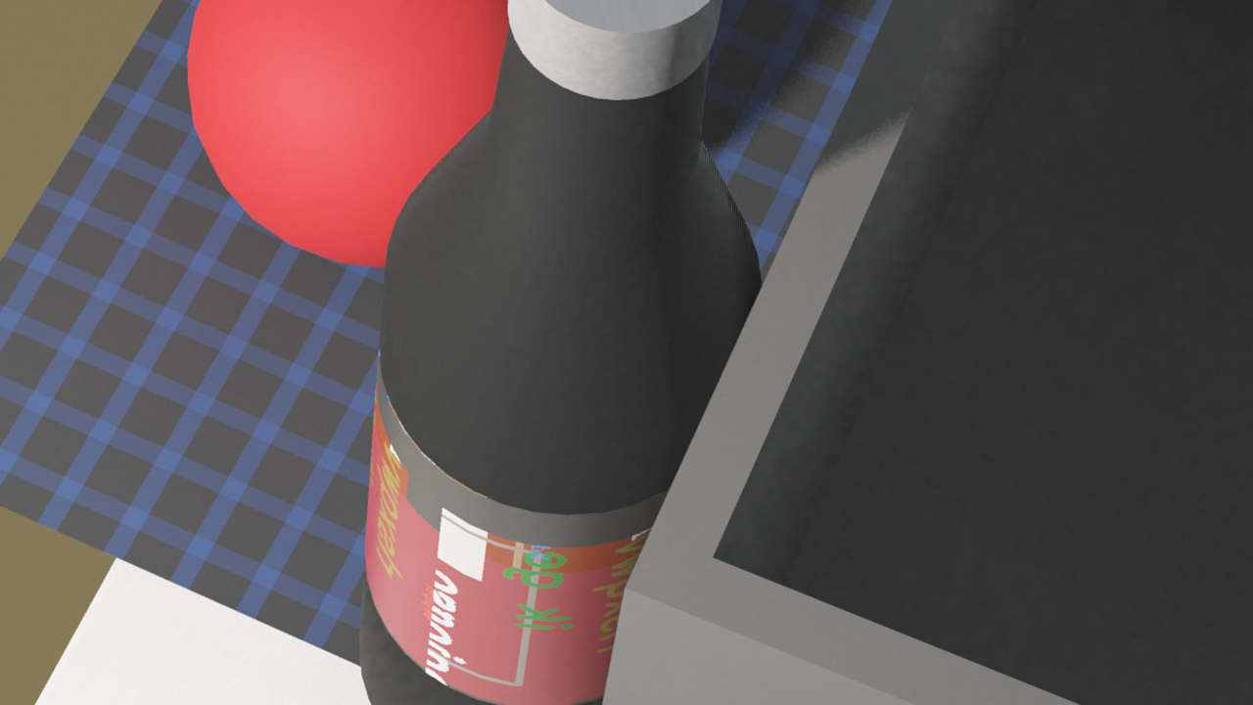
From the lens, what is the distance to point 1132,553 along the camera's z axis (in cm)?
79.4

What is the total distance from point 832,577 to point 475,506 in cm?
13.7

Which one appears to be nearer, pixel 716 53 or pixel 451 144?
pixel 451 144

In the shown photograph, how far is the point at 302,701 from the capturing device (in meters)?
0.767

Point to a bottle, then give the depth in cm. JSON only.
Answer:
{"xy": [546, 357], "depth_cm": 62.9}

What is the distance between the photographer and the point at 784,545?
0.742 metres

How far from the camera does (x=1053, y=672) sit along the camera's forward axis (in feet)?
2.559

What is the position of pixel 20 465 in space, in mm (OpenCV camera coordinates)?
(-115, 21, 786)

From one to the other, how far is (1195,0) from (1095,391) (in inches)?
3.82

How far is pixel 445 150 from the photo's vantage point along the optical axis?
763mm

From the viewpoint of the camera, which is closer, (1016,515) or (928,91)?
(928,91)

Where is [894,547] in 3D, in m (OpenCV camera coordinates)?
(0.051, 0.037, 0.790)

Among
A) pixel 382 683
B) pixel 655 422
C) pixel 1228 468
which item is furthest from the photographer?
pixel 1228 468

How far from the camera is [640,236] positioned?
616 millimetres

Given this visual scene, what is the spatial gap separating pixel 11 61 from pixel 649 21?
1278 mm

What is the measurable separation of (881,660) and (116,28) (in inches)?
50.22

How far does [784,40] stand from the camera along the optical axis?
0.848 meters

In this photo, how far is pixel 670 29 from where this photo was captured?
57.0 centimetres
